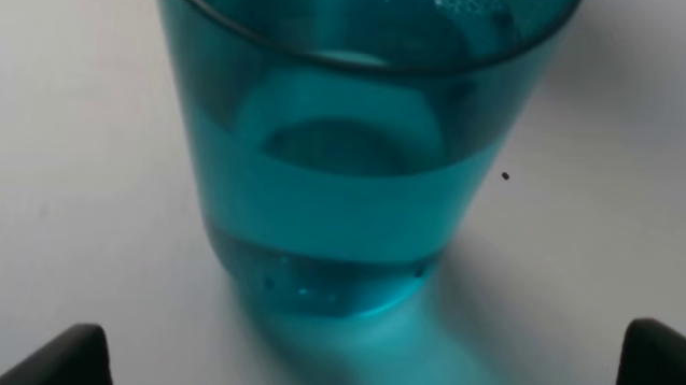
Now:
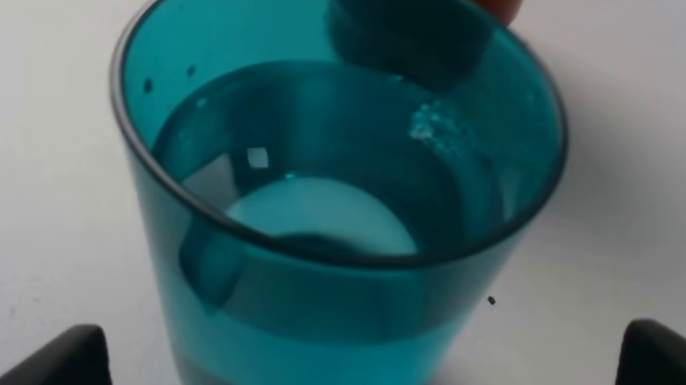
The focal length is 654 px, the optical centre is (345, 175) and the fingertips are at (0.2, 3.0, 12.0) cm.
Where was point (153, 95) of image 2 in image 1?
out of view
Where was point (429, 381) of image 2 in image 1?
[450, 243]
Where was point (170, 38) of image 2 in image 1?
out of view
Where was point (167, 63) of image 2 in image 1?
out of view
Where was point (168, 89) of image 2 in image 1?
out of view
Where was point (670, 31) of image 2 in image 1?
out of view
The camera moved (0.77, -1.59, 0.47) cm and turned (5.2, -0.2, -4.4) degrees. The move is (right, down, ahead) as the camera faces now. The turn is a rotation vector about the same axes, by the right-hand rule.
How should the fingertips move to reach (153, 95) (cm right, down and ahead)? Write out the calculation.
Same point in image 1: out of view, so can't triangulate
Estimated depth ≈ 11.5 cm
Right of the camera = (x − centre x) × depth / focal length = (153 − 345) × 11.5 / 654 = -3.4 cm
Down from the camera = (y − centre y) × depth / focal length = (95 − 175) × 11.5 / 654 = -1.4 cm
From the fingertips = (right, down, depth) − fingertips = (-3.4, -1.4, 11.5) − (0.2, 3.0, 12.0) = (-3.6, -4.4, -0.5) cm
Would the fingertips close on that exact spot? no
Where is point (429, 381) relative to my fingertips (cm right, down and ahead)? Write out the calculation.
Same point in image 1: (450, 243)
Lens distortion: small
Without the rotation = (450, 243) rotated by (-5.2, 0.2, 4.4) degrees = (446, 312)
Disparity in y = 312 − 381 = -69 px
Pixels from centre = 312 − 175 = 137 px
Depth = (focal length × move down − pixels from centre × move ahead) / disparity = (654 × (-1.59) − 137 × 0.47) / (-69) = (-1039.86 − 64.39) / (-69) = -1104.25 / (-69) = 16.0 cm
Right of the camera = (x − centre x) × depth / focal length = (429 − 345) × 16.0 / 654 = 2.1 cm
Down from the camera = (y − centre y) × depth / focal length = (381 − 175) × 16.0 / 654 = 5.0 cm
From the fingertips = (right, down, depth) − fingertips = (2.1, 5.0, 16.0) − (0.2, 3.0, 12.0) = (1.9, 2.0, 4.0) cm
Would the fingertips close on that exact spot? no
